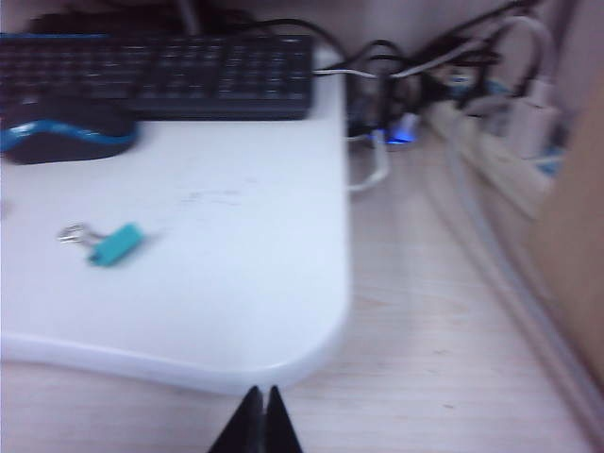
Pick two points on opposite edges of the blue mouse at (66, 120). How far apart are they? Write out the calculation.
Actual size ≈ 4.4 cm
Edges: (65, 98), (69, 160)
Size in the image = √((69 - 65)² + (160 - 98)²) = 62 px
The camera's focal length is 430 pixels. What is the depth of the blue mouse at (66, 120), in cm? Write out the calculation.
Distance = focal length · actual size / size in the image = 430 · 4.4 / 62 = 30.5 cm
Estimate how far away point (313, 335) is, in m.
0.190
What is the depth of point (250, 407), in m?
0.087
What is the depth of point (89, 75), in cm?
37.0
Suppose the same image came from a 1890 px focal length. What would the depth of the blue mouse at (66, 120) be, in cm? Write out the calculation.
Distance = focal length · actual size / size in the image = 1890 · 4.4 / 62 = 134.1 cm
